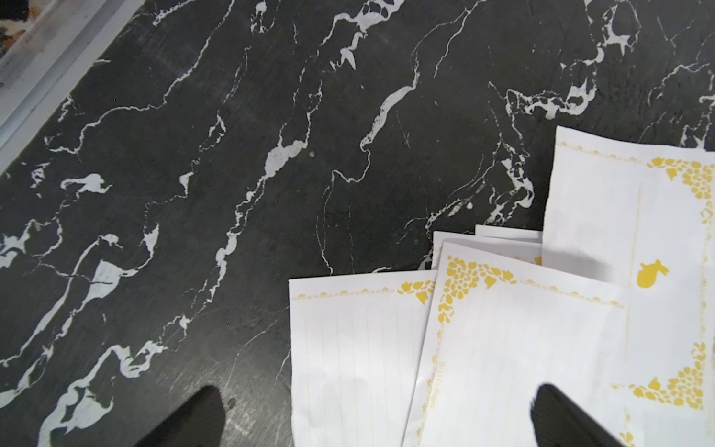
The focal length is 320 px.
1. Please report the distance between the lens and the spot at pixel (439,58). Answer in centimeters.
19.5 cm
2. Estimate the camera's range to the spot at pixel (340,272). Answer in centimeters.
18.2 cm
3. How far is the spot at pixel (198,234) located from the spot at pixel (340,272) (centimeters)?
7.9 cm
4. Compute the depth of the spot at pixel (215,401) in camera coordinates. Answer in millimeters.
94 mm
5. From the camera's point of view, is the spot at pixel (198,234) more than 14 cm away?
yes
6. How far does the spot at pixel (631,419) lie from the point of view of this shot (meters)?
0.173 m
